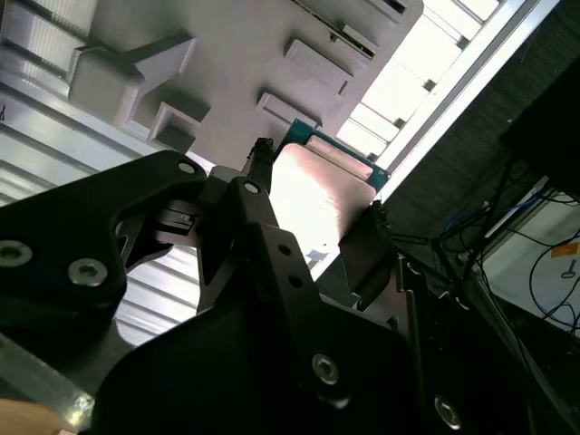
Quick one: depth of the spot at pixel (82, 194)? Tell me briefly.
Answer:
I'd estimate 3.1 inches.
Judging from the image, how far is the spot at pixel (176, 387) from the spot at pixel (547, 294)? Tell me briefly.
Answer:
Roughly 66.4 inches.
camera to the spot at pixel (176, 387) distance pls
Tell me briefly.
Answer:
Roughly 2.2 inches from the viewpoint.
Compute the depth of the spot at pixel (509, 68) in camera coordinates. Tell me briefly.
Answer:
It's about 42.6 inches away.
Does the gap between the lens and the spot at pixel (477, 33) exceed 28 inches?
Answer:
no
